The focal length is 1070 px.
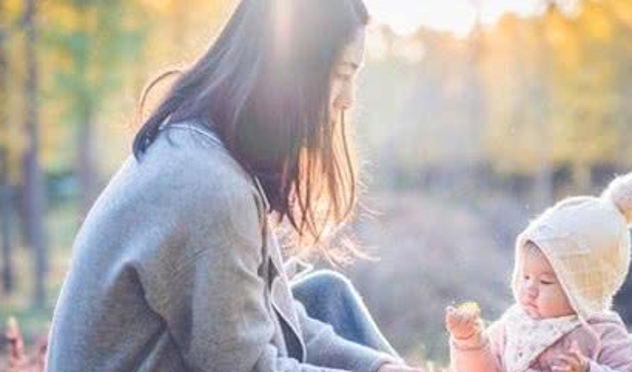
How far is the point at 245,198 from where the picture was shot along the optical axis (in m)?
2.78

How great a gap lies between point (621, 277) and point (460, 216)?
15585 mm

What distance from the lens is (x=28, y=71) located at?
15.0 m

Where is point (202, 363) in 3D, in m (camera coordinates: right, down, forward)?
(-0.29, 0.45, 2.73)

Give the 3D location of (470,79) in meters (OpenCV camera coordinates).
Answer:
(4.11, -2.82, 28.18)

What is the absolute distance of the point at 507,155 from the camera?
26448mm

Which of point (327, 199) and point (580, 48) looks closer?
point (327, 199)

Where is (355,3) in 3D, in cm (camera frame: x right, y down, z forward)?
(11, -52, 305)

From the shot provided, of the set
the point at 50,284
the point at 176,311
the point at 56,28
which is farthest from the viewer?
the point at 50,284

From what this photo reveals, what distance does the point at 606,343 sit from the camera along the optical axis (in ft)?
10.8

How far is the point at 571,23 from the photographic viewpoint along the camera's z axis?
72.5ft

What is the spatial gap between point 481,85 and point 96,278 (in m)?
27.6

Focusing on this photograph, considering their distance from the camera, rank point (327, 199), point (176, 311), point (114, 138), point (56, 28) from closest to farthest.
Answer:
1. point (176, 311)
2. point (327, 199)
3. point (56, 28)
4. point (114, 138)

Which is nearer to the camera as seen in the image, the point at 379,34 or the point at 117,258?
the point at 117,258

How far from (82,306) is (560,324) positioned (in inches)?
58.7

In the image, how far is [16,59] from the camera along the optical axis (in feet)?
51.9

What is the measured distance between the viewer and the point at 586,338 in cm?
332

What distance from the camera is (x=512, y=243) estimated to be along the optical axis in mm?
17815

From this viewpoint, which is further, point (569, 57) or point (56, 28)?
point (569, 57)

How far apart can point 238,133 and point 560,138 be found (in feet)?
68.2

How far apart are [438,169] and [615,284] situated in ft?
92.9

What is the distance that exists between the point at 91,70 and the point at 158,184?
12.3 m

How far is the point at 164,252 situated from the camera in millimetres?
2715
